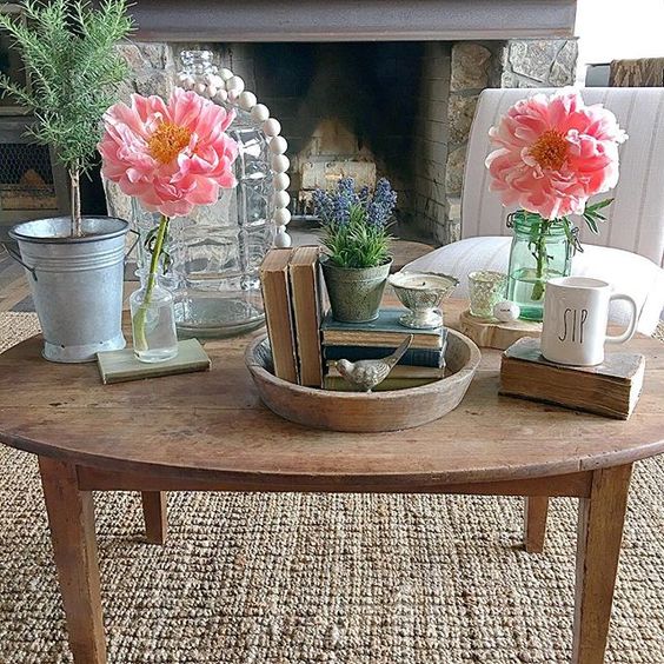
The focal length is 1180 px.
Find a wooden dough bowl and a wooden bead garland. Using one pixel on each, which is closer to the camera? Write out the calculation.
Wooden dough bowl: at (363, 403), depth: about 134.4 cm
Wooden bead garland: at (270, 126), depth: about 183.5 cm
Depths: 134.4 < 183.5
Closer: wooden dough bowl
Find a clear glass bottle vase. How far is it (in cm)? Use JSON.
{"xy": [223, 234], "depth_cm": 198.5}
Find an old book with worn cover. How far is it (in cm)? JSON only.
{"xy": [573, 380], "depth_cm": 140.5}
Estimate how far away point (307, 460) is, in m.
1.300
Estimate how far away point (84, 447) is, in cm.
132.9
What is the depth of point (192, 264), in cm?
199.3
